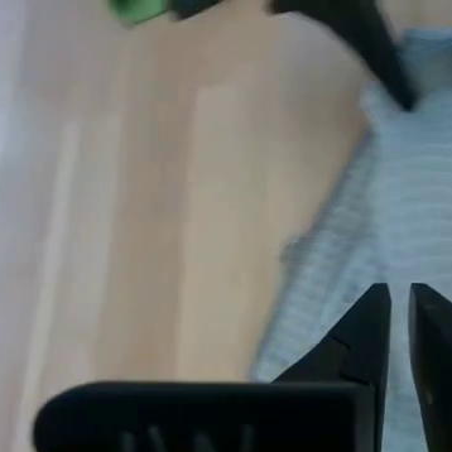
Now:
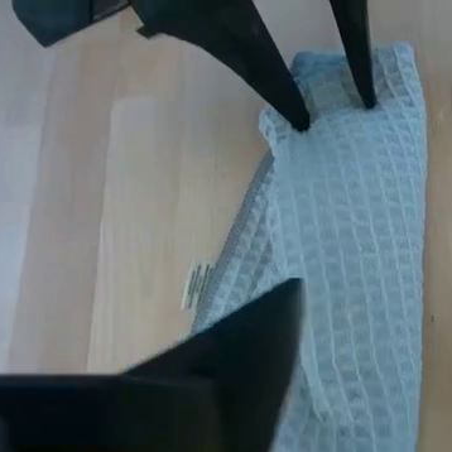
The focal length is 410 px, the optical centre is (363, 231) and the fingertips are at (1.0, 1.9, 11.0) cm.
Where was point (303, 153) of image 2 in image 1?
[411, 133]
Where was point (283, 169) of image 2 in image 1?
[390, 147]
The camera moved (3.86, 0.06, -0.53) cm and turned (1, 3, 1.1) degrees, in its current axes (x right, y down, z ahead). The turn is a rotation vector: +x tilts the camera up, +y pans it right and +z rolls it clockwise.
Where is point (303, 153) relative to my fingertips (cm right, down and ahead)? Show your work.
In image 1: (411, 133)
Lens distortion: small
Without the rotation = (411, 133) rotated by (-1, -3, -1.1) degrees = (387, 140)
Disparity in x = 387 - 303 = 84 px
Pixels from centre = 387 - 363 = 24 px
Depth = (focal length · move right - pixels from centre · move ahead) / disparity = (410 · 3.86 - 24 · (-0.53)) / 84 = (1582.6 - (-12.72)) / 84 = 1595.32 / 84 = 19.0 cm
Right of the camera = (x - centre x) · depth / focal length = (303 - 363) · 19.0 / 410 = -2.8 cm
Down from the camera = (y - centre y) · depth / focal length = (153 - 231) · 19.0 / 410 = -3.6 cm
From the fingertips = (right, down, depth) - fingertips = (-2.8, -3.6, 19.0) - (1.0, 1.9, 11.0) = (-3.8, -5.5, 8.0) cm
If I closed now, would that point be between the fingertips? no
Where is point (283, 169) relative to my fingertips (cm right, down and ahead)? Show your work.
In image 1: (390, 147)
Lens distortion: small
Without the rotation = (390, 147) rotated by (-1, -3, -1.1) degrees = (367, 154)
Disparity in x = 367 - 283 = 84 px
Pixels from centre = 367 - 363 = 4 px
Depth = (focal length · move right - pixels from centre · move ahead) / disparity = (410 · 3.86 - 4 · (-0.53)) / 84 = (1582.6 - (-2.12)) / 84 = 1584.72 / 84 = 18.9 cm
Right of the camera = (x - centre x) · depth / focal length = (283 - 363) · 18.9 / 410 = -3.7 cm
Down from the camera = (y - centre y) · depth / focal length = (169 - 231) · 18.9 / 410 = -2.9 cm
From the fingertips = (right, down, depth) - fingertips = (-3.7, -2.9, 18.9) - (1.0, 1.9, 11.0) = (-4.7, -4.8, 7.9) cm
If I closed now, would that point be between the fingertips? no
